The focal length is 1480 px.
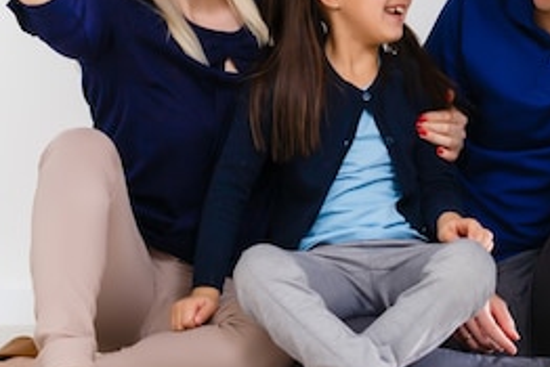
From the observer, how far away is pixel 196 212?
2.04 metres

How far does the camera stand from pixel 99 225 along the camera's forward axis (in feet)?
5.98

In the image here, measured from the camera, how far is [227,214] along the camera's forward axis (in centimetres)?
191

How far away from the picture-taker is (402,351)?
68.3 inches

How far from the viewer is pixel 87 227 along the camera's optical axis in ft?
5.94

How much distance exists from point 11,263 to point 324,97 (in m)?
0.74

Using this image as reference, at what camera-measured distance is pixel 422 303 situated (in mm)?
1750

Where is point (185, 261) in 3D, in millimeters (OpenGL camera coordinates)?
(-121, -105, -2051)

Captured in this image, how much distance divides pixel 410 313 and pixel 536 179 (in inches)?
13.1

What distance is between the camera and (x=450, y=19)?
6.73 ft

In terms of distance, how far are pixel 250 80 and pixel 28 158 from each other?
58 centimetres

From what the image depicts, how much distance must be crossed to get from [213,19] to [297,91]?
216 millimetres

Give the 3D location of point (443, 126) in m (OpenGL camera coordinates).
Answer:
(0.22, 0.07, -1.94)

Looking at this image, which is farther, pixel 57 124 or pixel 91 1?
pixel 57 124

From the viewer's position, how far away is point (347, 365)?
1699 millimetres

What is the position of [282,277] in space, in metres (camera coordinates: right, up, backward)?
(0.01, -0.11, -1.78)

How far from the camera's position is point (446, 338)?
180cm

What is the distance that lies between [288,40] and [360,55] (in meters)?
0.10

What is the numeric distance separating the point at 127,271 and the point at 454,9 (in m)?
0.58

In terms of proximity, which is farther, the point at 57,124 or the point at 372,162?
the point at 57,124

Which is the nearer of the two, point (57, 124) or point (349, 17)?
point (349, 17)
